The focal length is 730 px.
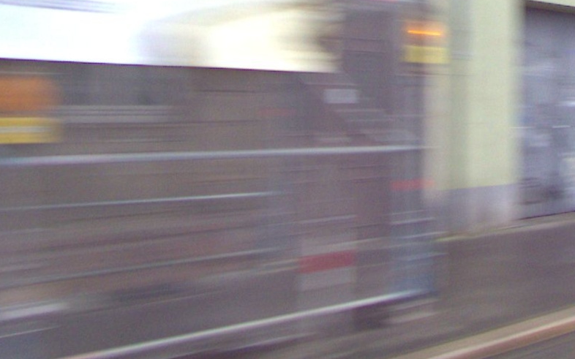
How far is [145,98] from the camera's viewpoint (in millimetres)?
7238

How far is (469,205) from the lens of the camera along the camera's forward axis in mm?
8435

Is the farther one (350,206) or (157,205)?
(350,206)

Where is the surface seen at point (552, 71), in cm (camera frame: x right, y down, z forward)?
(361, -141, 942)

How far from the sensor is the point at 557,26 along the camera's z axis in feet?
30.8

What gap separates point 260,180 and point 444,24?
2825 millimetres

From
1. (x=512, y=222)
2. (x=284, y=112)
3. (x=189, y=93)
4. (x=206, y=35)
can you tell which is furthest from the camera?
(x=512, y=222)

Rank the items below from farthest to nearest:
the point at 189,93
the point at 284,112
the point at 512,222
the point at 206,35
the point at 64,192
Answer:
the point at 512,222, the point at 284,112, the point at 189,93, the point at 64,192, the point at 206,35

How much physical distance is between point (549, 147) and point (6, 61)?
24.4 ft

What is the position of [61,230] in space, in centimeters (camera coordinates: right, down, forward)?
(-173, 37, 632)

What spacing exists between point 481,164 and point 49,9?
5847mm

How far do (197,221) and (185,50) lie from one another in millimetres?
2758

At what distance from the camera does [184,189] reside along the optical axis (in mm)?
6832

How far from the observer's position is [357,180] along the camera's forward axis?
8.06 m

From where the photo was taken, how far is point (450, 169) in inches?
327

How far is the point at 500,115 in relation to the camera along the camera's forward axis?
861cm

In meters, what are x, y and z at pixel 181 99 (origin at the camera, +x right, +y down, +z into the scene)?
(-0.93, -0.71, 6.96)

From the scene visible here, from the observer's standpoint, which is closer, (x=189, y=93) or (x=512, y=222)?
(x=189, y=93)

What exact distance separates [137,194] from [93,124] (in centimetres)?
68

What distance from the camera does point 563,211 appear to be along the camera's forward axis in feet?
31.6

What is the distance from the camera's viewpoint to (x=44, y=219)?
20.5 ft

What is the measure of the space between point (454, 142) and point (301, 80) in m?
1.99

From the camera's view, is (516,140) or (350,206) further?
(516,140)
